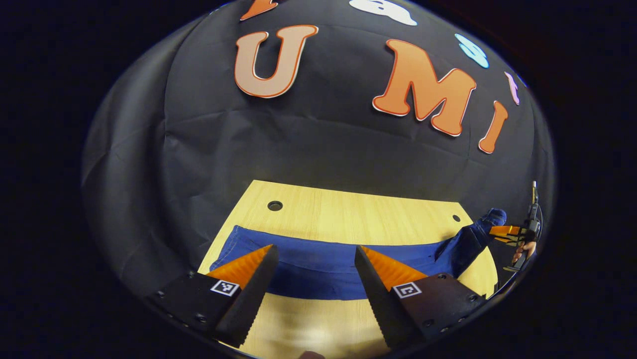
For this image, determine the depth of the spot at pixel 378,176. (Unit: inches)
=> Approx. 23.0 in
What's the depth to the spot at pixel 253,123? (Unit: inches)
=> Approx. 18.3 in
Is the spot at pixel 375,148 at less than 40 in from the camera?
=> Yep
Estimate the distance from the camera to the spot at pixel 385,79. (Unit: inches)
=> Approx. 12.1 in
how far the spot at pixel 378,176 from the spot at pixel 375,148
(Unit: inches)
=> Approx. 5.7 in
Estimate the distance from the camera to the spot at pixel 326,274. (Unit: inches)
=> Approx. 13.2 in
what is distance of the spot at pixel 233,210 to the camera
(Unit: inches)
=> Approx. 19.3 in
